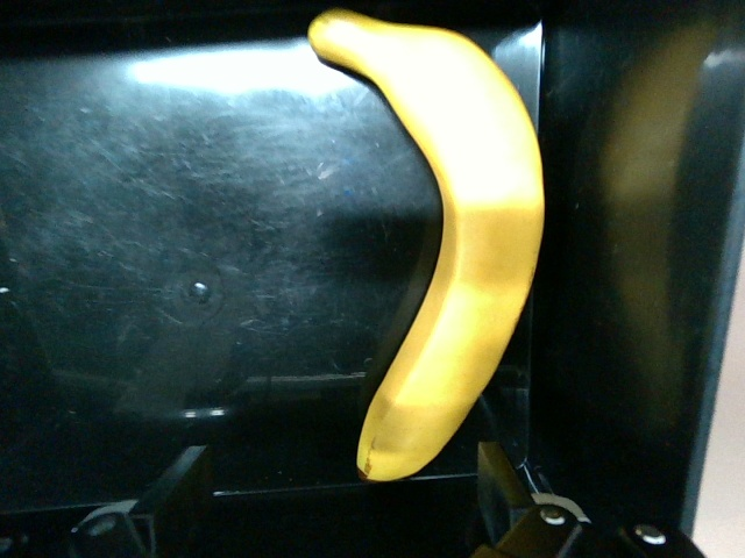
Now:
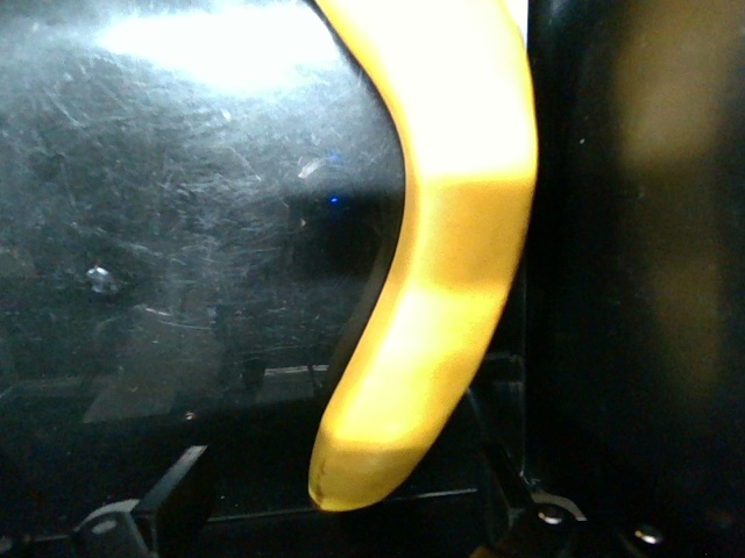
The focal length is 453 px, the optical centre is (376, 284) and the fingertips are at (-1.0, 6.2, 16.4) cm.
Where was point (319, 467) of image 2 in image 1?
[371, 440]
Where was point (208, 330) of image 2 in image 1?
[281, 335]
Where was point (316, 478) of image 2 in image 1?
[367, 448]
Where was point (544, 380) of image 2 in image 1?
[545, 384]
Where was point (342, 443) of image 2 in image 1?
[401, 410]
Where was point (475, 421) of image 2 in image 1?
[486, 419]
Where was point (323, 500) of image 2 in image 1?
[370, 469]
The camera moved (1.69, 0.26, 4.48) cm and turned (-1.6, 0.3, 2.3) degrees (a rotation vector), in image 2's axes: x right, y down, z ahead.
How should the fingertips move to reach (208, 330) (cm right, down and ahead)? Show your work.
Same point in image 1: (281, 335)
Lens distortion: small
Corrected for the turn = (281, 335) rotated by (1.6, -0.3, -2.3) degrees = (281, 326)
Parallax in x = 281 - 208 = 73 px
Pixels from centre = 281 - 376 = -95 px
Depth = (focal length * move right - pixels from centre * move ahead) / parallax = (453 * 1.69 - (-95) * 4.48) / 73 = (765.57 - (-425.6)) / 73 = 1191.17 / 73 = 16.3 cm
Right of the camera = (x - centre x) * depth / focal length = (208 - 376) * 16.3 / 453 = -6.0 cm
Down from the camera = (y - centre y) * depth / focal length = (330 - 284) * 16.3 / 453 = 1.7 cm
Offset = (right, down, depth) - fingertips = (-6.0, 1.7, 16.3) - (-1.0, 6.2, 16.4) = (-5.0, -4.5, -0.1) cm
Is that point where the fingertips would close? no
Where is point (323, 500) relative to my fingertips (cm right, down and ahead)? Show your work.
Same point in image 1: (370, 469)
Lens distortion: small
Corrected for the turn = (370, 469) rotated by (1.6, -0.3, -2.3) degrees = (375, 455)
Parallax in x = 375 - 323 = 52 px
Pixels from centre = 375 - 376 = -1 px
Depth = (focal length * move right - pixels from centre * move ahead) / parallax = (453 * 1.69 - (-1) * 4.48) / 52 = (765.57 - (-4.48)) / 52 = 770.05 / 52 = 14.8 cm
Right of the camera = (x - centre x) * depth / focal length = (323 - 376) * 14.8 / 453 = -1.7 cm
Down from the camera = (y - centre y) * depth / focal length = (500 - 284) * 14.8 / 453 = 7.1 cm
Offset = (right, down, depth) - fingertips = (-1.7, 7.1, 14.8) - (-1.0, 6.2, 16.4) = (-0.7, 0.9, -1.6) cm
Is that point where the fingertips would close? yes
